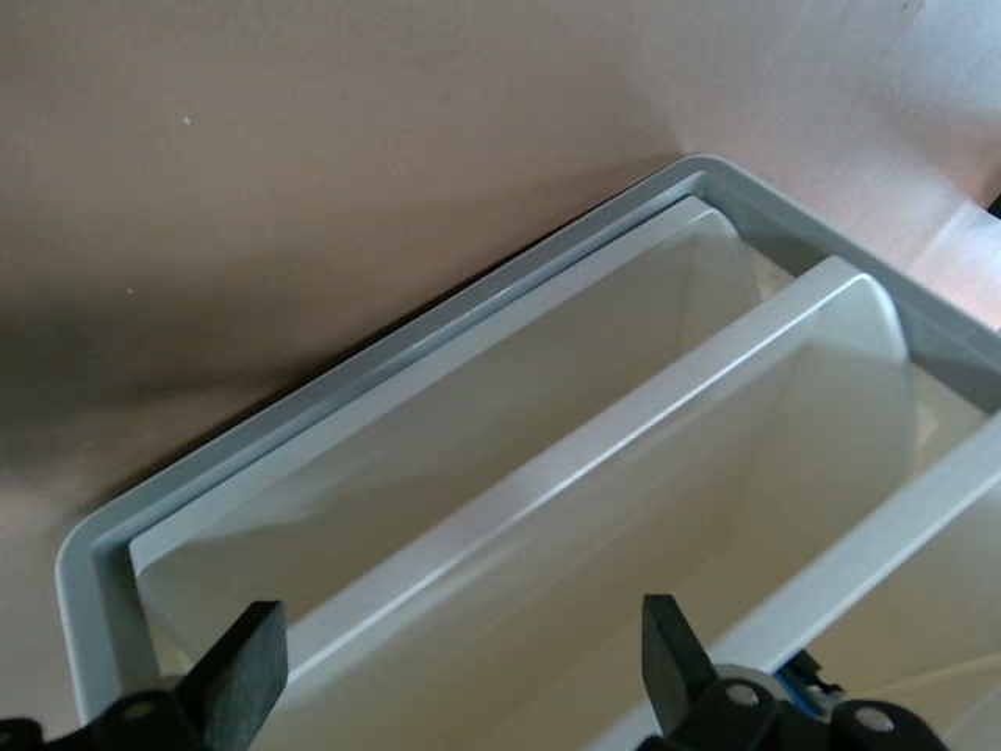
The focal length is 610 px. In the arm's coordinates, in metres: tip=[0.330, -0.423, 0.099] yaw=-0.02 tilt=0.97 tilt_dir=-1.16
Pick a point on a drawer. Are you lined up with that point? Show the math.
Drawer: pixel (423, 454)
Where the gripper would land if lowered vertically: (321, 357)
Error right in the picture: about 0.019 m
Error up in the picture: about -0.040 m
Picture right, in the arm's axes = (cos(yaw), sin(yaw)) = (cos(-0.02), sin(-0.02)) = (1.000, -0.020)
Picture up, in the arm's axes = (-sin(yaw), cos(yaw)) = (0.020, 1.000)
Move = error right * picture right + error up * picture up = 0.019 * (1.000, -0.020) + (-0.040) * (0.020, 1.000) = (0.018, -0.040) m
New position = tip + move = (0.330, -0.423) + (0.018, -0.040) = (0.348, -0.463) m
Length of the move = sqrt(0.018^2 + (-0.040)^2) = 0.044 m
Lined up (within 0.02 m)? 0.044 >= 0.02, so no
